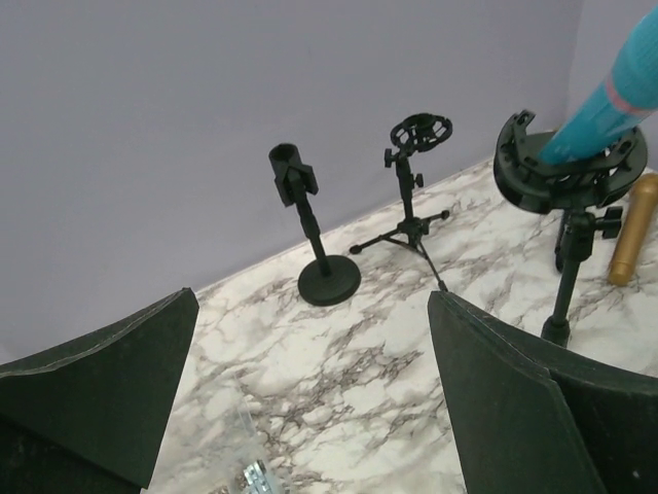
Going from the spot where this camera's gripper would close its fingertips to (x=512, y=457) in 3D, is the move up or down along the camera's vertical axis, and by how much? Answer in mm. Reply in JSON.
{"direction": "down", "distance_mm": 23}

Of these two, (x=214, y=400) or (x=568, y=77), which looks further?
(x=568, y=77)

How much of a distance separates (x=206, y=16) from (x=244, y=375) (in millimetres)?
504

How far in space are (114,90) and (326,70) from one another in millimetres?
309

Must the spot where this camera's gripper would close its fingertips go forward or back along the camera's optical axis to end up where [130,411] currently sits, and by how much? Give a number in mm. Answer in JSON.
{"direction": "back", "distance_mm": 47}

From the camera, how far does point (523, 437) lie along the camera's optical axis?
7.7cm

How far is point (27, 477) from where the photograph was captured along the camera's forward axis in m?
0.070

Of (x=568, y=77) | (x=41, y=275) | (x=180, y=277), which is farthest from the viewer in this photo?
(x=568, y=77)

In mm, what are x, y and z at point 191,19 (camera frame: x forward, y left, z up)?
(529, 186, 309)

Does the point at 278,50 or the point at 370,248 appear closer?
the point at 278,50

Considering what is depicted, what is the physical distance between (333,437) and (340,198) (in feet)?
1.439

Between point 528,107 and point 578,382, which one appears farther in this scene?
point 528,107

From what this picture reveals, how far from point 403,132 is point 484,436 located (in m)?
0.606

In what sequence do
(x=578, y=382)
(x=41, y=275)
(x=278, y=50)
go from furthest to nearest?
(x=41, y=275) > (x=278, y=50) > (x=578, y=382)

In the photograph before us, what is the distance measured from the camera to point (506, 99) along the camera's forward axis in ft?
2.636

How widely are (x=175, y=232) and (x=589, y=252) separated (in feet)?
1.977

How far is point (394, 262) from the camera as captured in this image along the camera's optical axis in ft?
2.290

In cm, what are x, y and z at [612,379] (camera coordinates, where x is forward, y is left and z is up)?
(6.7, -4.7, -2.1)

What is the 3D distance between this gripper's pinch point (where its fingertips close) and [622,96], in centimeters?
20.2

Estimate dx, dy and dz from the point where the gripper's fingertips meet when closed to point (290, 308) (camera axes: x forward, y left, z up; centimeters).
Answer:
(52.9, 6.3, -7.6)

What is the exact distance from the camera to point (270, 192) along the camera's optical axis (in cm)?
71.7

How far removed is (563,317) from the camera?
1.209 ft

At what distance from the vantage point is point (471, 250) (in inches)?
26.74

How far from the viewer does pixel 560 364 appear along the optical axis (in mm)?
78

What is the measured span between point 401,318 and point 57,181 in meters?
0.541

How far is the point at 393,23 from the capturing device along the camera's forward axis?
2.079 ft

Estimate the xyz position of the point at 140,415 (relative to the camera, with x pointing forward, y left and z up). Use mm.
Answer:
(108, 52, -44)
